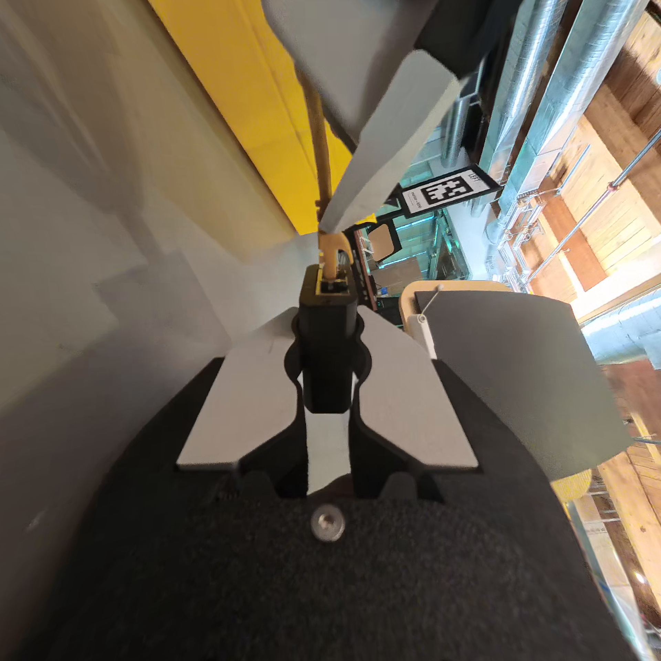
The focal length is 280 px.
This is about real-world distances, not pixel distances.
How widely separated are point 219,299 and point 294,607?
0.145m

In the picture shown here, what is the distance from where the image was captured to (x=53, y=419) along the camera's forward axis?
0.239 ft

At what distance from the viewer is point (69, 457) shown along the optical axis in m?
0.074

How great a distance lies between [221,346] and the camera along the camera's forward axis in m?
0.151

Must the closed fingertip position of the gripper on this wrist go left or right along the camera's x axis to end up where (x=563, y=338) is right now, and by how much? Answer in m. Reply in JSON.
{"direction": "right", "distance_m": 0.439}

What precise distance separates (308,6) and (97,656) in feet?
0.435

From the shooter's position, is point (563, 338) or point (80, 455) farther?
point (563, 338)

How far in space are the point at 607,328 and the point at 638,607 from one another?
4305 mm

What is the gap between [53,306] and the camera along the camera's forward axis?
0.079m

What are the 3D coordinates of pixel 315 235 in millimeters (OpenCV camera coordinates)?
(-27, -173, 507)

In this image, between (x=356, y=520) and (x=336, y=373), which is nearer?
(x=356, y=520)

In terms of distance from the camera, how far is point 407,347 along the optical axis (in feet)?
0.324

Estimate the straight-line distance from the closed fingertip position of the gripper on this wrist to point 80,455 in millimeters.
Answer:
105

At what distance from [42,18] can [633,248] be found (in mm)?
4596

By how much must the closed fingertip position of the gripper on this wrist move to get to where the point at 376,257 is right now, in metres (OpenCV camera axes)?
(0.480, -0.743, 2.726)

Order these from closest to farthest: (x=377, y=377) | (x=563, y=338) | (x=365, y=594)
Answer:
(x=365, y=594), (x=377, y=377), (x=563, y=338)

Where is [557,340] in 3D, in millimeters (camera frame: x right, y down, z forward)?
(418, 18, 511)

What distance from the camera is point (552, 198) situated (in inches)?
155.92

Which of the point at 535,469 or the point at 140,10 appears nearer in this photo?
the point at 535,469

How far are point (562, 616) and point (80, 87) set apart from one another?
0.645ft

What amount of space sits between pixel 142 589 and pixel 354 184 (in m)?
0.104

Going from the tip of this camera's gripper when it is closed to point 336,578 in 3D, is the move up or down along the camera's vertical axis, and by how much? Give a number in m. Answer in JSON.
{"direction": "down", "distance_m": 0.048}

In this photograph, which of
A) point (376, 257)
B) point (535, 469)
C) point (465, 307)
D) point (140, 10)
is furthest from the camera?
point (376, 257)

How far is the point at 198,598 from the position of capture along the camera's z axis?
0.134ft

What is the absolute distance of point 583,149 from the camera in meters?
3.370

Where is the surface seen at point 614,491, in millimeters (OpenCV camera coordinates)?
(3962, 2254, 3875)

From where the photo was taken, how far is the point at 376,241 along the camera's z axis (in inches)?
114.10
